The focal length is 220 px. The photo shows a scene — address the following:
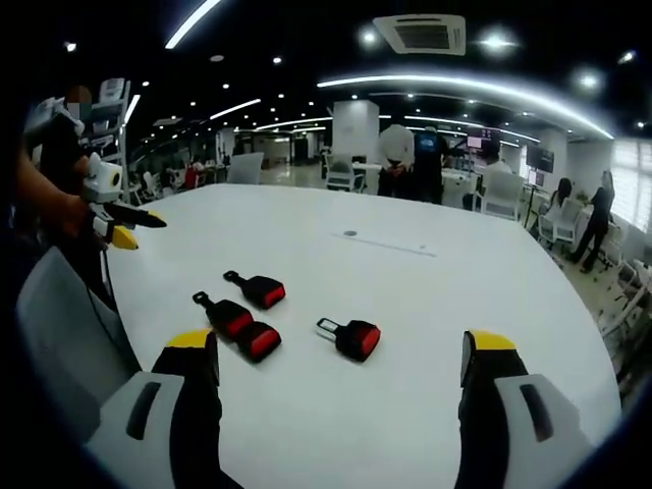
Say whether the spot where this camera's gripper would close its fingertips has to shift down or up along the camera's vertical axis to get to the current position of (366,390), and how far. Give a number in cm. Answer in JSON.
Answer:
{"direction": "down", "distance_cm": 11.5}

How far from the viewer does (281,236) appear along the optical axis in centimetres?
64.0

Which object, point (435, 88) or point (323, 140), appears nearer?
point (435, 88)

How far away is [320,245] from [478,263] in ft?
1.41

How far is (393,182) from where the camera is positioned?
2.68 meters

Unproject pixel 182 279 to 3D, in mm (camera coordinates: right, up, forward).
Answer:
(-348, -92, 407)

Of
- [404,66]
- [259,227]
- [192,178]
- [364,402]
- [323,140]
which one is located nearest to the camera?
[364,402]

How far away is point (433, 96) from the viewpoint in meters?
4.02

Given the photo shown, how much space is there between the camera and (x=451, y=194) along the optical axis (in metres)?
2.79

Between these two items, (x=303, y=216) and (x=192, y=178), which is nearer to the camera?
(x=303, y=216)

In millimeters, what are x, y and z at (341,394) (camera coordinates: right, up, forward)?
(10, -178, 202)

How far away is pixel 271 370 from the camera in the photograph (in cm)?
23.1

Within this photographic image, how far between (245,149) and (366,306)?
6.58 m

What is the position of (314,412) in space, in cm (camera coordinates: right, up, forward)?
(-2.0, -18.8, 17.9)

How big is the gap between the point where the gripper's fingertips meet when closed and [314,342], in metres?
0.18

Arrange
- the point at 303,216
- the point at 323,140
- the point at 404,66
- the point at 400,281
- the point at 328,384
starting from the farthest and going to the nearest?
the point at 323,140 → the point at 404,66 → the point at 303,216 → the point at 400,281 → the point at 328,384

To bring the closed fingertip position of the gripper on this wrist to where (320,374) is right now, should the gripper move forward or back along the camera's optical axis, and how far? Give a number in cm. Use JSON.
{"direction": "forward", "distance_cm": 10.4}

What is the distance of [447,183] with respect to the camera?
9.191ft

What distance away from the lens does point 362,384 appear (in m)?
0.21

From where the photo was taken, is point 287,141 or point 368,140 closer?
point 368,140

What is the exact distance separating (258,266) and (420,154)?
2.73 m

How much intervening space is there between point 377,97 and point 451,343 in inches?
240.34

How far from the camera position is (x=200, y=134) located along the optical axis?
5074 millimetres

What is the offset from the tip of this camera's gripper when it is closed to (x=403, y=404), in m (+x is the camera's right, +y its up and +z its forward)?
(0.076, -0.125, 0.055)

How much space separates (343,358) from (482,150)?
149.47 inches

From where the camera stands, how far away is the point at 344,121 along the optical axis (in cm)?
478.2

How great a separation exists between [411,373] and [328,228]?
1.749 feet
